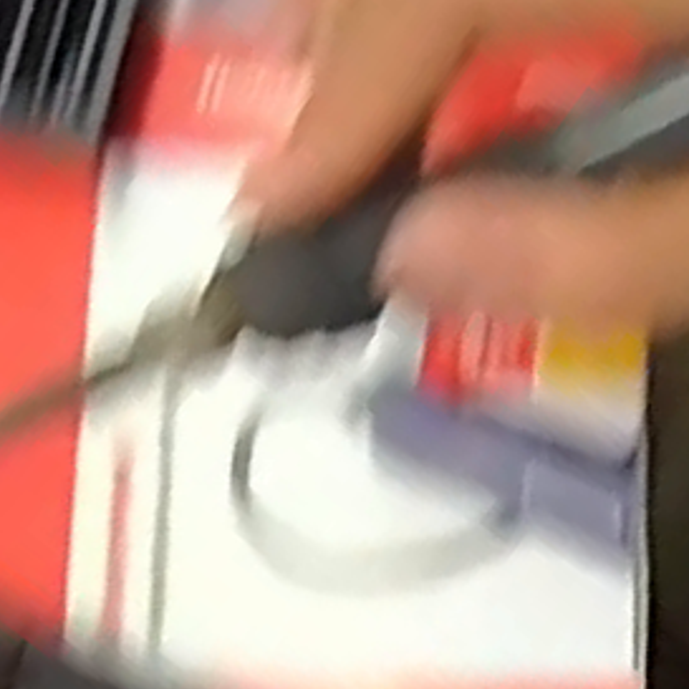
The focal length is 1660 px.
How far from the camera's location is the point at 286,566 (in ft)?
1.052

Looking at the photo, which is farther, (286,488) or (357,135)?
(286,488)

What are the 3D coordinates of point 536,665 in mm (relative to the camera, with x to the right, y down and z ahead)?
(36, 59, 311)

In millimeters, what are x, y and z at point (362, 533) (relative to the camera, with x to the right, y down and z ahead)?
(4, 36, 320)

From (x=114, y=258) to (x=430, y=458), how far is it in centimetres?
7.4

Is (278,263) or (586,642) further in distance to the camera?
(586,642)

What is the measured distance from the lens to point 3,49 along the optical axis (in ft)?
1.086

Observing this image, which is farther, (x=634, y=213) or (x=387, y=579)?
(x=387, y=579)

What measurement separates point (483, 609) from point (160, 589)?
0.199ft

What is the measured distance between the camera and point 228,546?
0.321 meters

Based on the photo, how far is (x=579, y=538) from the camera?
0.313 metres

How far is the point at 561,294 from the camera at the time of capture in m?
0.232

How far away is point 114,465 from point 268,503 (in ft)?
0.100

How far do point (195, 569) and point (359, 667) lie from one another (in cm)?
3.6

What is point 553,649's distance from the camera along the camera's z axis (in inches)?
12.21

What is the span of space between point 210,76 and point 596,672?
139 millimetres

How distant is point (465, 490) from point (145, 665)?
0.221 feet

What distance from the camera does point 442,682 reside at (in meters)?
0.314

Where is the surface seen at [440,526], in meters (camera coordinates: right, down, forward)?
(0.018, 0.034, 0.319)

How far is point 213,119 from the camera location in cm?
33.6

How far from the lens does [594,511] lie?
31.3cm
